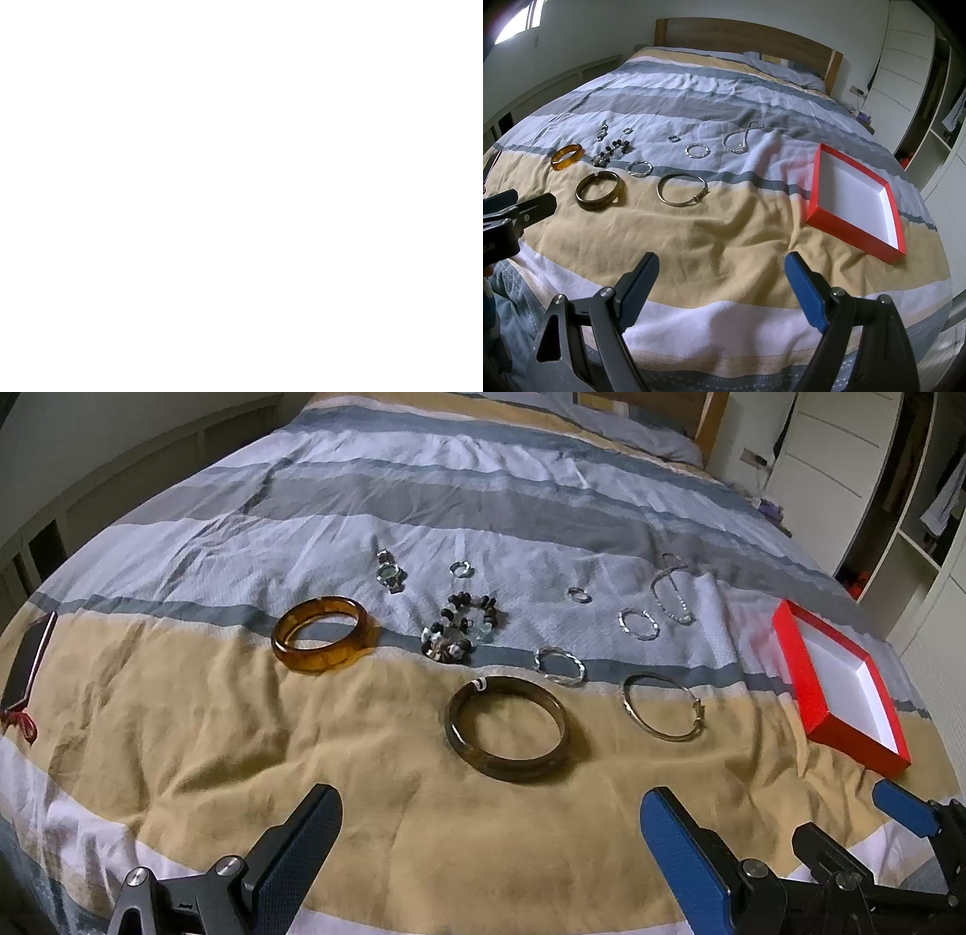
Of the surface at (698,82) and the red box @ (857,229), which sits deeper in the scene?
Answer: the surface at (698,82)
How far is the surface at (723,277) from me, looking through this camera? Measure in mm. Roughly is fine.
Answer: around 176mm
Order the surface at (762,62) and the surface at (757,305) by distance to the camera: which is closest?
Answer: the surface at (757,305)
